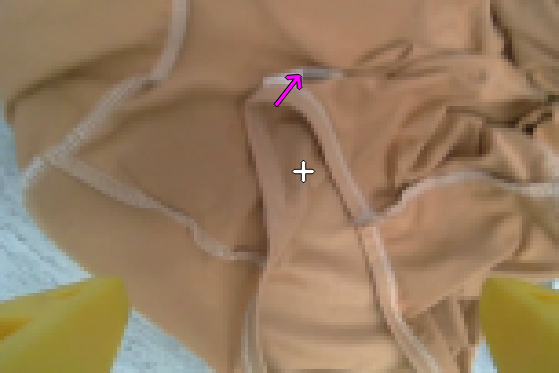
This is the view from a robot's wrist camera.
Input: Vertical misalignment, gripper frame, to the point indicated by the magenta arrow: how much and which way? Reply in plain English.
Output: 2.6 cm up relative to the gripper axis.
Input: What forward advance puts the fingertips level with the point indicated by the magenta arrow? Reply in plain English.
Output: 14.2 cm in the pointing direction.
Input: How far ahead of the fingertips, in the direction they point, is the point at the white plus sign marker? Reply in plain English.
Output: I'd say 11.2 cm.
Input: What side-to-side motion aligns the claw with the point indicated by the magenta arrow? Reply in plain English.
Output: Looks like 0.3 cm to the left.
